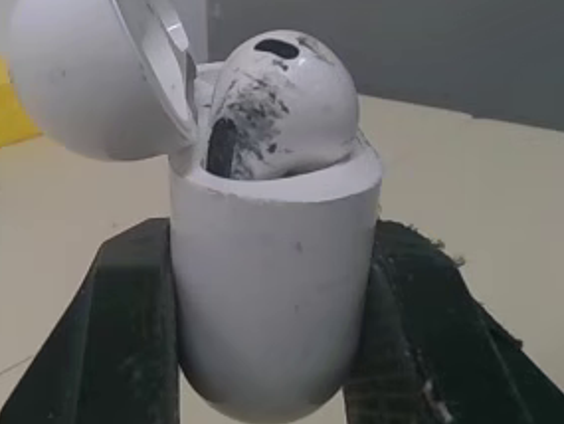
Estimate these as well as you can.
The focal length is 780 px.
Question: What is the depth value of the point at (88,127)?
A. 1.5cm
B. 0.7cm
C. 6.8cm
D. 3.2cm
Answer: C

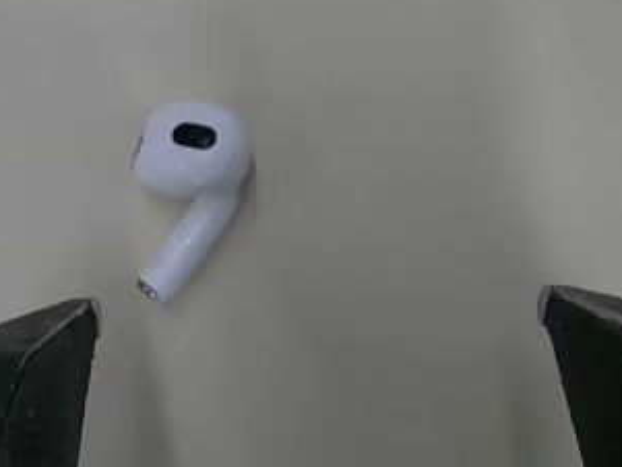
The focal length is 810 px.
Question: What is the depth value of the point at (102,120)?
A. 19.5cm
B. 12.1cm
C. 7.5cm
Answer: B

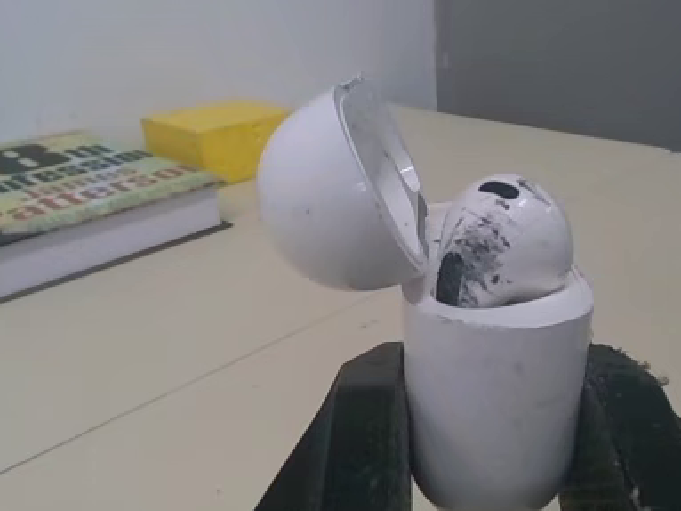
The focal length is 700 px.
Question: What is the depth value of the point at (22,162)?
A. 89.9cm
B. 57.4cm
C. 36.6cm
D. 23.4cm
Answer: B

